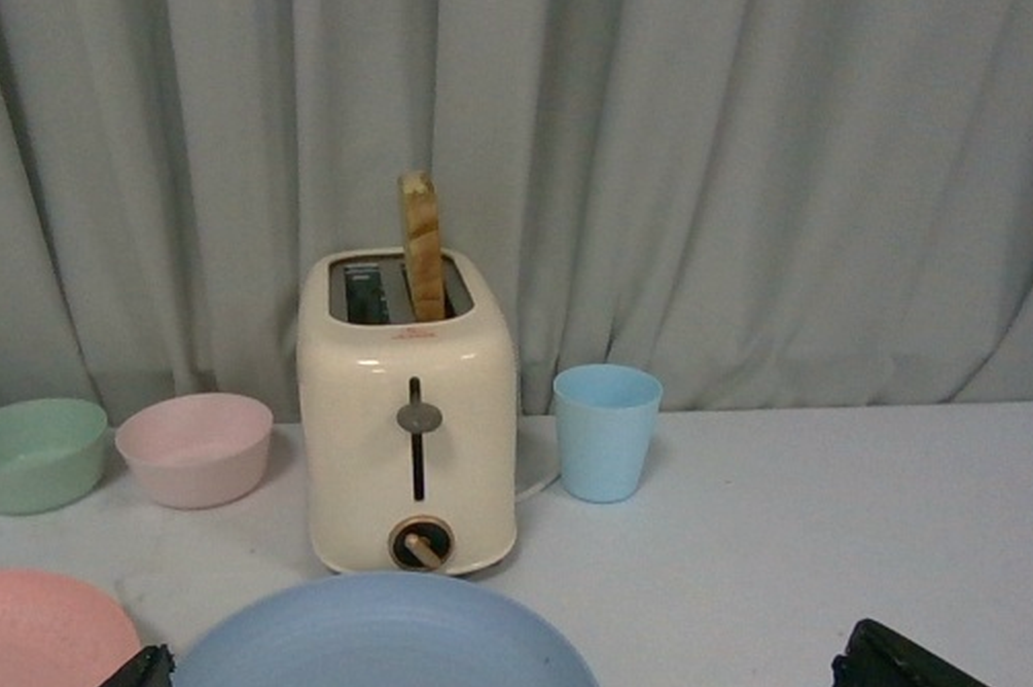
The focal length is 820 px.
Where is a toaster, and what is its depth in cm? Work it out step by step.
Position in the image: (408, 400)
Edges: (301, 411), (515, 411)
Span in pixels = 515 - 301 = 214 px
Actual span ≈ 12.6 cm
Depth = focal length × actual span / span in pixels = 820 × 12.6 / 214 = 48.3 cm
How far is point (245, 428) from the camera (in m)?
0.682
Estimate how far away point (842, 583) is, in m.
0.524
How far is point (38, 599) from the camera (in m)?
0.512
